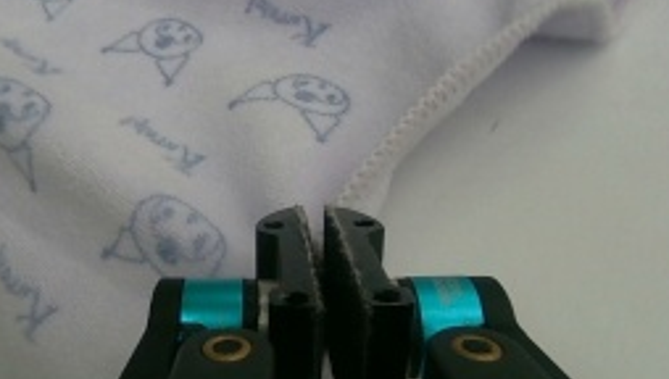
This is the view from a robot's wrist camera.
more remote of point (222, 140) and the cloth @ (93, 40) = the cloth @ (93, 40)
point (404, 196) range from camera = 13.1 cm
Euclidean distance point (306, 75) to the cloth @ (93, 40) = 6.4 cm
